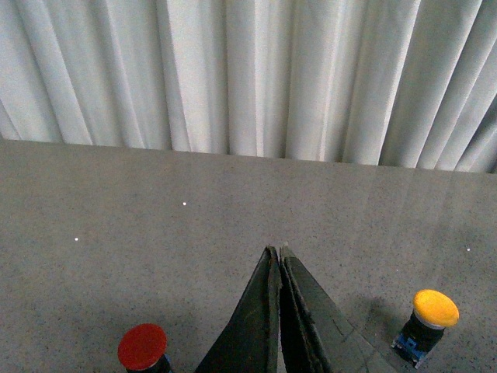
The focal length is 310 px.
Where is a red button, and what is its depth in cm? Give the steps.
Pixel: (142, 348)
Opposite edges: (118, 348), (165, 348)
Span in pixels = 165 - 118 = 47 px
Physical span ≈ 3.5 cm
Distance = focal length * physical span / span in pixels = 310 * 3.5 / 47 = 23.1 cm
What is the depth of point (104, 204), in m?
0.550
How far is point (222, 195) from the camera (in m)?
0.583
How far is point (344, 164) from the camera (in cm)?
70.2
